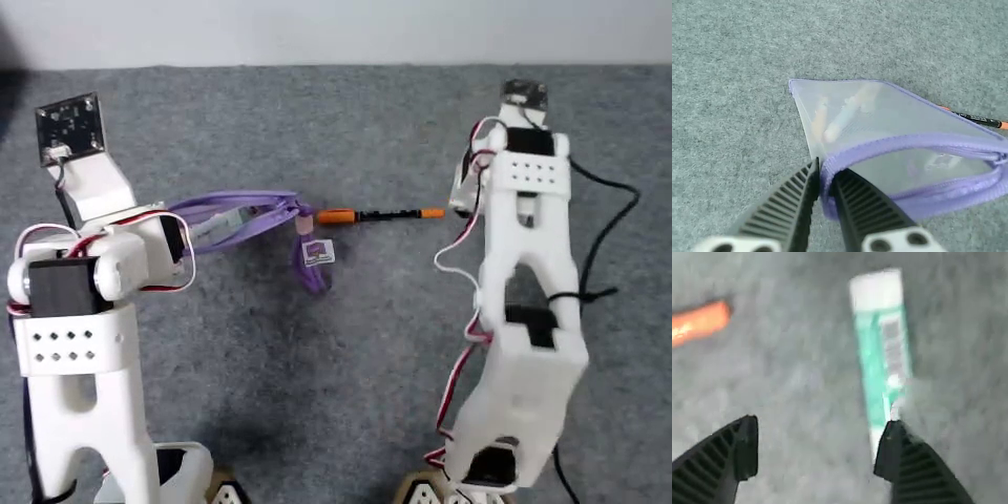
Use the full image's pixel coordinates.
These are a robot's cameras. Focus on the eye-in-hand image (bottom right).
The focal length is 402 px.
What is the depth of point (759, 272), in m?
0.181
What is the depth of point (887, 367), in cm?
16.7
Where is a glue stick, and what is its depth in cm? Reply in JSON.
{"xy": [885, 345], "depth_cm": 16.6}
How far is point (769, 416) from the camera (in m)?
0.191
